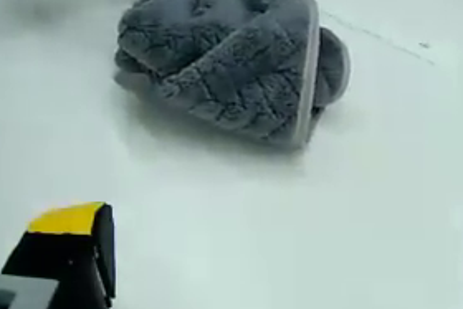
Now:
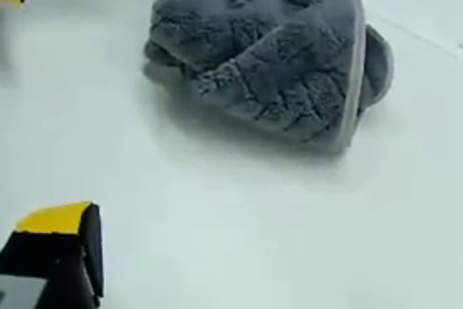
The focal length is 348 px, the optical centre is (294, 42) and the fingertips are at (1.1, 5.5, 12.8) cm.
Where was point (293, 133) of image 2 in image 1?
[252, 131]
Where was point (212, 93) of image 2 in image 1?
[176, 96]
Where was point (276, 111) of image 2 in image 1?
[235, 111]
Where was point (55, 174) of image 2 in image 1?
[34, 177]
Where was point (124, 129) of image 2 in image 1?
[96, 133]
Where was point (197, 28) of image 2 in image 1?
[160, 36]
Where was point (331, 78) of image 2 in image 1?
[285, 78]
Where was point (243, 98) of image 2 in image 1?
[205, 99]
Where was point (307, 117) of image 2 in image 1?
[264, 115]
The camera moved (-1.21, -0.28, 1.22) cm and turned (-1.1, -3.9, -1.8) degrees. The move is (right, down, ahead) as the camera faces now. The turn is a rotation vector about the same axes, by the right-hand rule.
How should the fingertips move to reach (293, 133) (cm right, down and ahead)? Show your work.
Match in image 1: (252, 131)
Lens distortion: small
Without the rotation = (252, 131) rotated by (1.1, 3.9, 1.8) degrees = (273, 122)
Shift in x = 273 - 293 = -20 px
Pixels from centre = 273 - 294 = -21 px
Depth = (focal length * move right - pixels from centre * move ahead) / shift = (348 * (-1.21) - (-21) * 1.22) / (-20) = (-421.08 - (-25.62)) / (-20) = -395.46 / (-20) = 19.8 cm
Right of the camera = (x - centre x) * depth / focal length = (293 - 294) * 19.8 / 348 = -0.1 cm
Down from the camera = (y - centre y) * depth / focal length = (133 - 42) * 19.8 / 348 = 5.2 cm
Offset = (right, down, depth) - fingertips = (-0.1, 5.2, 19.8) - (1.1, 5.5, 12.8) = (-1.2, -0.3, 7.0) cm
Would the fingertips close on that exact spot? no
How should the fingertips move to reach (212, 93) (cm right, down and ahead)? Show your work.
Match in image 1: (176, 96)
Lens distortion: too large to triangulate
Depth by eye: about 19.7 cm
Right of the camera = (x - centre x) * depth / focal length = (212 - 294) * 19.7 / 348 = -4.6 cm
Down from the camera = (y - centre y) * depth / focal length = (93 - 42) * 19.7 / 348 = 2.9 cm
Offset = (right, down, depth) - fingertips = (-4.6, 2.9, 19.7) - (1.1, 5.5, 12.8) = (-5.7, -2.6, 6.9) cm
Would the fingertips close on that exact spot? no
